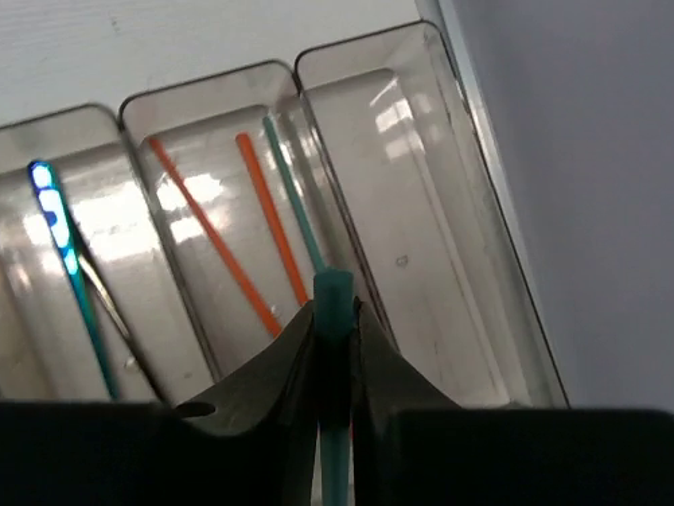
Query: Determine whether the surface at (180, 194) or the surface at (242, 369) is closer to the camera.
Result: The surface at (242, 369).
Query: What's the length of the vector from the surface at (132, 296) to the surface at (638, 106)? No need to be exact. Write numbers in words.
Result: Eleven inches.
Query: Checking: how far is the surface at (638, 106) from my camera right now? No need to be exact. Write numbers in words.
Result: Ten inches.
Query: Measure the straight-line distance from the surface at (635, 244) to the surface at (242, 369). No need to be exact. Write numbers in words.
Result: Ten inches.
